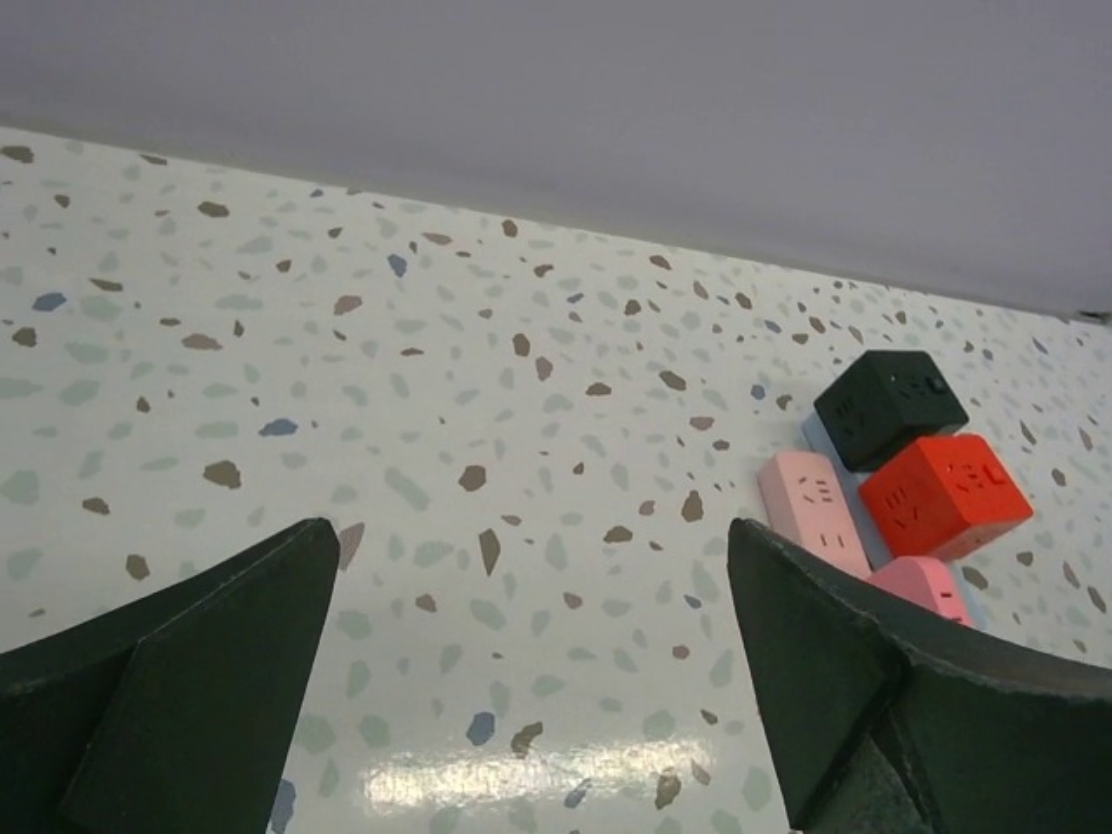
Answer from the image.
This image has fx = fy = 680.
Question: Picture the camera frozen in place: which way must the red cube socket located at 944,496 move to reach the horizontal centre of the image?
Answer: left

Question: Given the location of the pink power strip located at 805,503, what camera-frame translation (left/right, up/down, forward/back) would bring the red cube socket located at 944,496 to it? [cm] Use signs: + is left and up and forward.
Answer: +6.6, -0.8, +4.0

Question: Does the red cube socket have a width larger than 5cm? Answer yes or no.
Answer: Yes

